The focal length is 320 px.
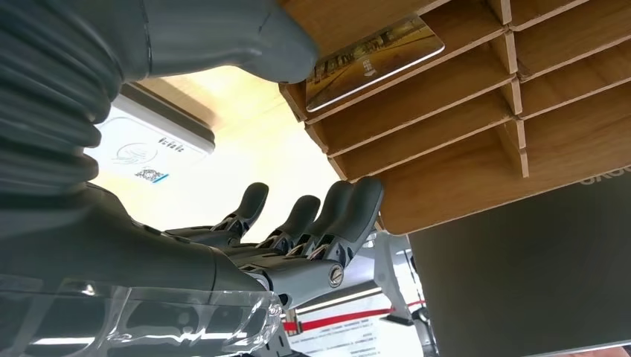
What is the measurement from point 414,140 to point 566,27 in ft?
0.280

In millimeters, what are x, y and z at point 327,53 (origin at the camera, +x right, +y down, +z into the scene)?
(6, -59, 145)

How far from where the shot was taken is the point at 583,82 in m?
0.158

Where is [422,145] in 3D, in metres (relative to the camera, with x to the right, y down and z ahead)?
(0.061, -0.021, 0.181)

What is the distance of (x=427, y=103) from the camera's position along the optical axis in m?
0.165

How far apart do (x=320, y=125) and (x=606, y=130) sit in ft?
0.547

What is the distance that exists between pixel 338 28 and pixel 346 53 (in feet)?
0.043

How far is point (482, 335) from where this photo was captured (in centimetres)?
22.8

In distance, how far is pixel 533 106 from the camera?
16.2 cm

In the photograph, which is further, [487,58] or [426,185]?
[426,185]

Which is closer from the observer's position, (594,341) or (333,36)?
(333,36)

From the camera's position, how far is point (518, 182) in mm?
195

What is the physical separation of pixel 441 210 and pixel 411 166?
39 millimetres

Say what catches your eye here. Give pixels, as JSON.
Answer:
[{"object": "card reader", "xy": [149, 141]}, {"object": "printed key card", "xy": [373, 64]}, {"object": "organizer", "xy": [462, 111]}]

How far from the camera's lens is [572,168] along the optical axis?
185 millimetres

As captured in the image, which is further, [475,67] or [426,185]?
[426,185]

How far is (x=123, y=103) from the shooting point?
0.214m

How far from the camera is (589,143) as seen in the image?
186 mm
